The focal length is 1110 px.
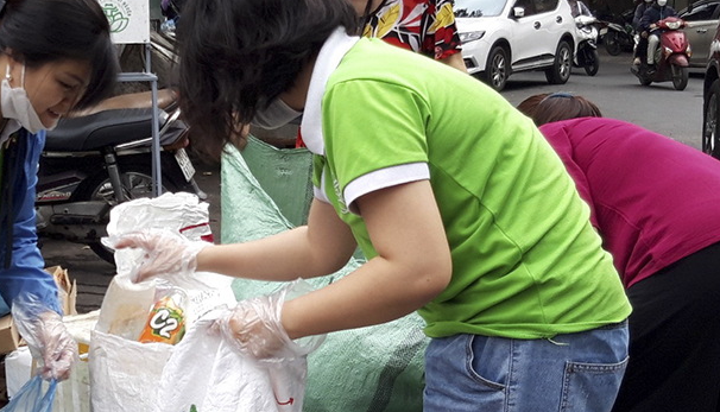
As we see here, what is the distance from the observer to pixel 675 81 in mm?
15242

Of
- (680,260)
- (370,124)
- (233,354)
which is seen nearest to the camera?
(370,124)

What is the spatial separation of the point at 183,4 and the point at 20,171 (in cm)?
73

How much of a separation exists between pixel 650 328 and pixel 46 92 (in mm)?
1272

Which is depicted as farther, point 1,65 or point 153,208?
point 153,208

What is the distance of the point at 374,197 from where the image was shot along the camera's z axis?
1.44 meters

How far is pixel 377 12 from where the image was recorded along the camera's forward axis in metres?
3.33

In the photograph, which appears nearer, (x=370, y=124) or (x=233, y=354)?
(x=370, y=124)

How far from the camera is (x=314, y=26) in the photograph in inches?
59.9

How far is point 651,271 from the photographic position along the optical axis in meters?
2.32

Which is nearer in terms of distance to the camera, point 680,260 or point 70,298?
point 680,260

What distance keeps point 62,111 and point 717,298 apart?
132cm

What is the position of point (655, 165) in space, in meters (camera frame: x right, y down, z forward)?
(0.61, -0.08, 2.37)

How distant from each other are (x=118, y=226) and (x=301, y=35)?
0.99 m

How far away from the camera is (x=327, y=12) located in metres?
1.54

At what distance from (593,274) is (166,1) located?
687 cm

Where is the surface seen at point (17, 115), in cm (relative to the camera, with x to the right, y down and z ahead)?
(-61, -16, 194)

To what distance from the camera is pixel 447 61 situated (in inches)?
135

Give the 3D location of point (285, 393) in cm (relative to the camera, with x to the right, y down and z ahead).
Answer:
(-12, 30, 179)

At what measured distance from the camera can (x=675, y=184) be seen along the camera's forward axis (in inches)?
93.0

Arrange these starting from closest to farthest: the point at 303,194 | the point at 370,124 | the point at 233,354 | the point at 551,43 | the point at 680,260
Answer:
the point at 370,124, the point at 233,354, the point at 680,260, the point at 303,194, the point at 551,43

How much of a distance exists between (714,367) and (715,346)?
0.15 feet

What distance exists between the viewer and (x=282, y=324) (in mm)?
1659
